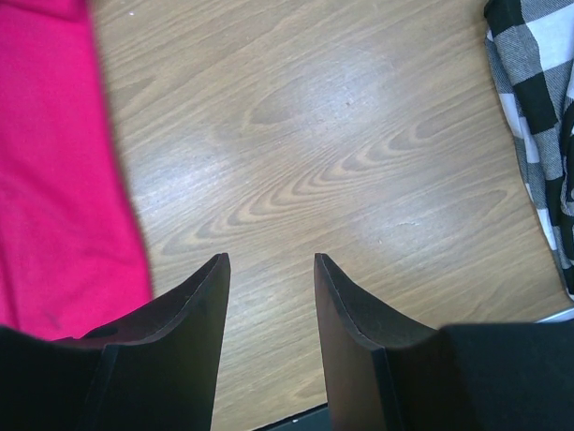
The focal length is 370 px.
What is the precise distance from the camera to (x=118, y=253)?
12.55 inches

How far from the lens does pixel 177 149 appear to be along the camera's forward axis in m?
0.311

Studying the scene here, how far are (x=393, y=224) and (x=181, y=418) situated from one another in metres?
0.260

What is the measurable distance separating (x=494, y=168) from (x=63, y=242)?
0.375 meters

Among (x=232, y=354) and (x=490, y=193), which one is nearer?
(x=490, y=193)

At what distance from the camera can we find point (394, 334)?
0.233ft

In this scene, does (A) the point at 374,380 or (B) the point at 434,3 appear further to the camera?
(B) the point at 434,3

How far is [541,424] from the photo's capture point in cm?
2.9

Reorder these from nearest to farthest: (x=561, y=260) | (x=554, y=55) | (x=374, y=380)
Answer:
(x=374, y=380) < (x=554, y=55) < (x=561, y=260)

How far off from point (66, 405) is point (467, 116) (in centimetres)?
32.6

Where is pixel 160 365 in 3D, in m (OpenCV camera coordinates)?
(-0.024, 0.029, 0.069)

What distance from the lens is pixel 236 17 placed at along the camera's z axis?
297 mm

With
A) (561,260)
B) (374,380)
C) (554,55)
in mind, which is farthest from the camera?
(561,260)

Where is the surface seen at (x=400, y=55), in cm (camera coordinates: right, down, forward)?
(9.2, -12.9, 29.6)

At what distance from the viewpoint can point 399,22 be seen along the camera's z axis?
11.54 inches

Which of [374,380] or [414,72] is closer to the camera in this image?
[374,380]

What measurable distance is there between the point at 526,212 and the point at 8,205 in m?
0.445

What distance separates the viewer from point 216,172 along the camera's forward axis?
31.2 cm

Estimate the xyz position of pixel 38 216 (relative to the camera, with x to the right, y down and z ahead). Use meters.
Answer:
(-0.217, 0.001, 0.317)

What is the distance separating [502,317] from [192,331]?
31.6 centimetres

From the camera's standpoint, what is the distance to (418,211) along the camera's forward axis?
31.0 cm

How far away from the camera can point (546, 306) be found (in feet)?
1.038

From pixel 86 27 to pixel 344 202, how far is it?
258mm
